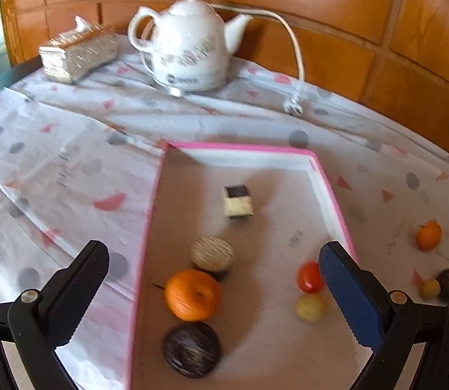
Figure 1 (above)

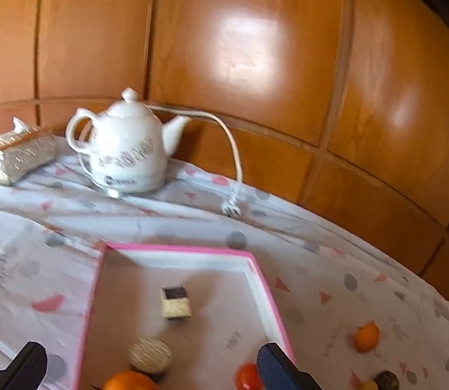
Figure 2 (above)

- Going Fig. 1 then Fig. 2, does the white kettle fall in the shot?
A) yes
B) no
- A) yes
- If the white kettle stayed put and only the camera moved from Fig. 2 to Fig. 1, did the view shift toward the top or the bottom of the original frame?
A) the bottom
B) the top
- A) the bottom
